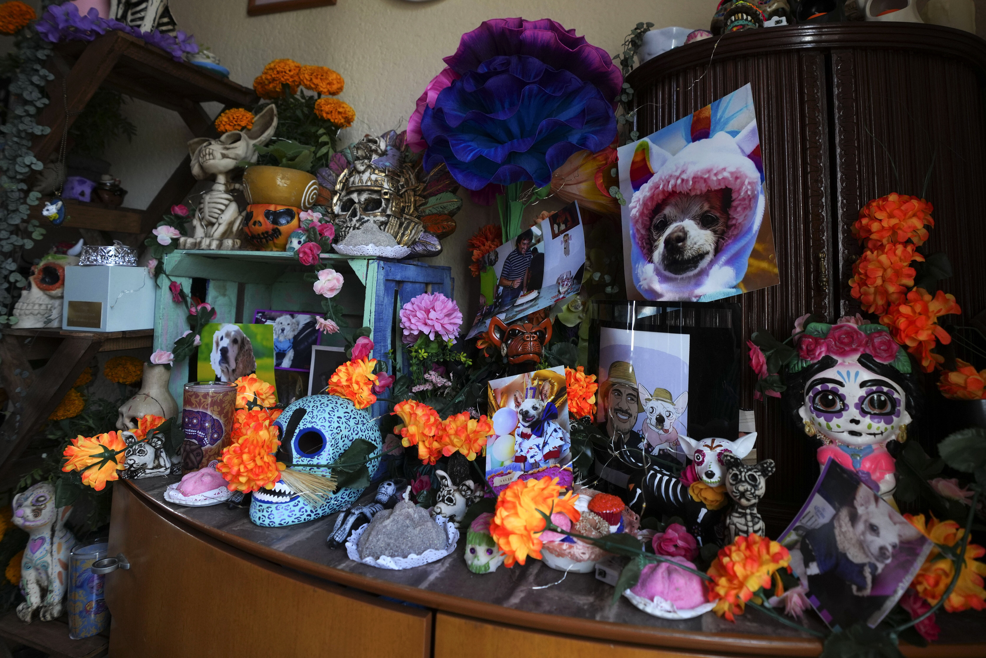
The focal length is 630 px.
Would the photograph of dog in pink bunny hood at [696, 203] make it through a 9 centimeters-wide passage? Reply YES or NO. NO
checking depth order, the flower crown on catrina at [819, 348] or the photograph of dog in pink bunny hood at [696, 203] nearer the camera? the flower crown on catrina
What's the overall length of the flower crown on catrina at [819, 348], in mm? about 148 millimeters
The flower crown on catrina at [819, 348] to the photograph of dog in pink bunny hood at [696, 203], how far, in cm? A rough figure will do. about 21 centimeters
